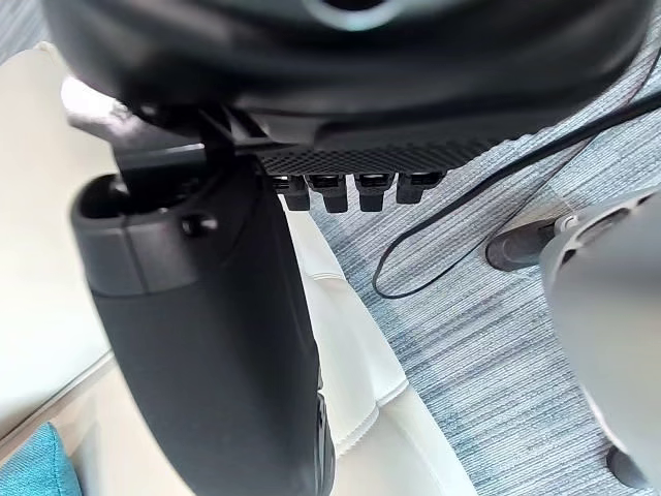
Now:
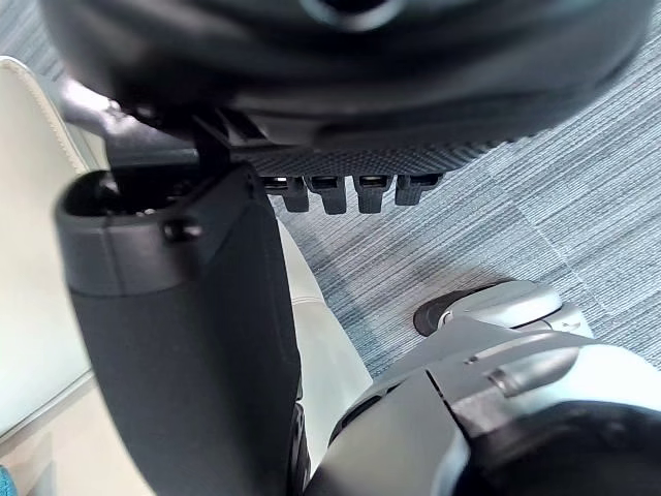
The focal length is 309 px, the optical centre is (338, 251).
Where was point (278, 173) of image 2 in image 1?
on the gripper
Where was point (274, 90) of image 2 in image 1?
on the gripper
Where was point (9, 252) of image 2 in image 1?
hidden
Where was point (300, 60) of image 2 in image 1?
on the gripper
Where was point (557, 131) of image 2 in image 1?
hidden
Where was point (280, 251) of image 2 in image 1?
on the gripper
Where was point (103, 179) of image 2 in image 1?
on the gripper
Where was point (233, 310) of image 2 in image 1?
on the gripper
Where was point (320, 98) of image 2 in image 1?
on the gripper
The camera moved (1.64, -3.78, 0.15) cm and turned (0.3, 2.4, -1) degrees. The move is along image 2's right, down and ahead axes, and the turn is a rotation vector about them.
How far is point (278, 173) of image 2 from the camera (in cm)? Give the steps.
In image 1: it moves with the camera, so can't triangulate
Estimated depth ≈ 7.8 cm
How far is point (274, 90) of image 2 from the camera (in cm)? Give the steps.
In image 1: it moves with the camera, so can't triangulate
Estimated depth ≈ 4.5 cm
